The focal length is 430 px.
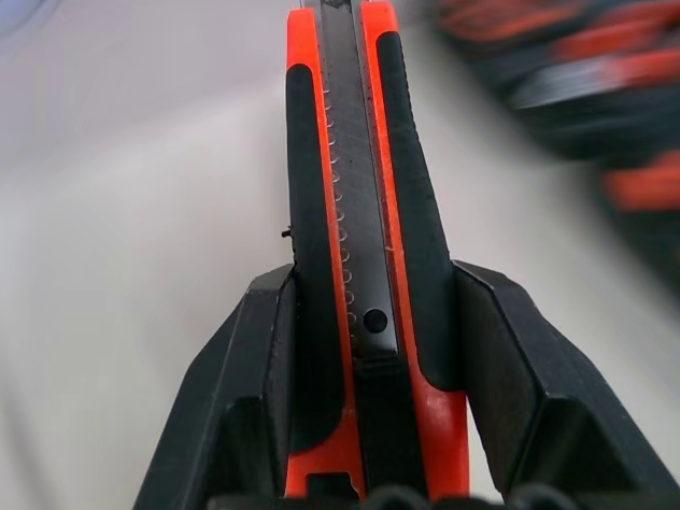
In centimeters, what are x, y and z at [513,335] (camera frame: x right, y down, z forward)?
(2.7, 1.2, 6.5)

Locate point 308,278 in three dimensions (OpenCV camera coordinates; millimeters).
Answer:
(-7, 5, 89)

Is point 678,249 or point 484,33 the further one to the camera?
point 484,33

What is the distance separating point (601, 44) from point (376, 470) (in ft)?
0.688

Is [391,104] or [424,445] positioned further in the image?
[391,104]

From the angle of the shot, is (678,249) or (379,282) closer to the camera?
(379,282)

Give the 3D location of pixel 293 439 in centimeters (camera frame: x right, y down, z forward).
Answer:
(-0.9, 3.5, 7.9)

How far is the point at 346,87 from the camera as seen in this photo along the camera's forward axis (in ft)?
0.356

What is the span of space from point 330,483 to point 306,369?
0.021 metres

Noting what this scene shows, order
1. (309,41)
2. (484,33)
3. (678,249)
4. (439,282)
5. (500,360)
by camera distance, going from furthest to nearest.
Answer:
(484,33) → (678,249) → (309,41) → (439,282) → (500,360)

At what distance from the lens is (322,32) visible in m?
0.116

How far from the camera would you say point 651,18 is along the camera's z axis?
0.198 metres

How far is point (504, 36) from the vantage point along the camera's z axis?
0.202 metres

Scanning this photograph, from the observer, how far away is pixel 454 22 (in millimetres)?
217

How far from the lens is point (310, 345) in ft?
0.277

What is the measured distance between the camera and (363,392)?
0.265 ft

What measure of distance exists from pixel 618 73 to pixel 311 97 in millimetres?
159

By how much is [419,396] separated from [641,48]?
20.4 centimetres

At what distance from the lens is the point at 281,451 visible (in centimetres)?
6.7

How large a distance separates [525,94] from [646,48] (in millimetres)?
56

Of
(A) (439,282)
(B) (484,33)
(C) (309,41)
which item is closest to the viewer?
(A) (439,282)

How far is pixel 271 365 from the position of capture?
2.52 inches
